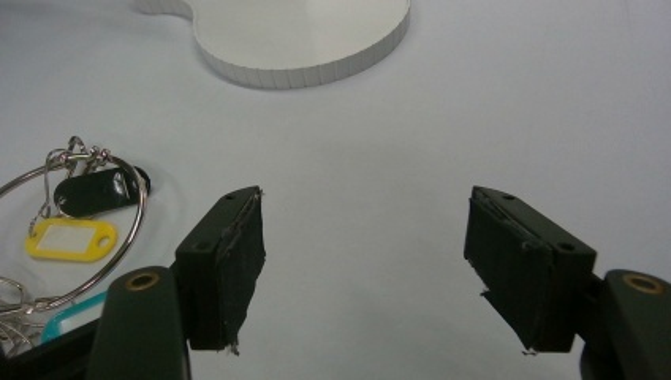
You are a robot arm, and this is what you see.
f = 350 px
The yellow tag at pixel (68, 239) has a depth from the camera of 7 inches.
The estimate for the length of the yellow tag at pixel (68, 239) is 2 inches.
